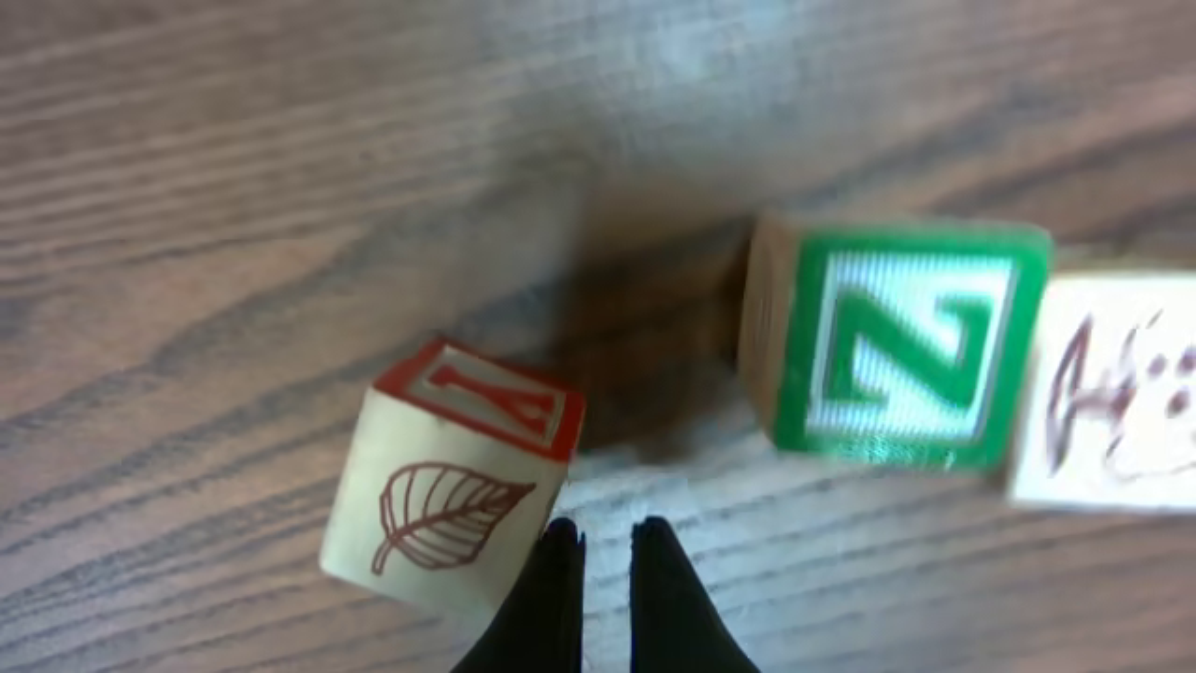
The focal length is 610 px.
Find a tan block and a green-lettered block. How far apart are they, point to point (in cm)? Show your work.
Tan block: at (468, 432), depth: about 8.2 cm
Green-lettered block: at (890, 307), depth: about 7.4 cm
Offset across the image: about 5.6 cm
Depth offset = 8.2 - 7.4 = 0.8 cm
Distance = sqrt(offset across the image^2 + depth offset^2) = sqrt(5.6^2 + 0.8^2) = 5.7 cm
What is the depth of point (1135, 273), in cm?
7.3
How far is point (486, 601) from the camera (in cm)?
8.4
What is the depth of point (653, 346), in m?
0.11
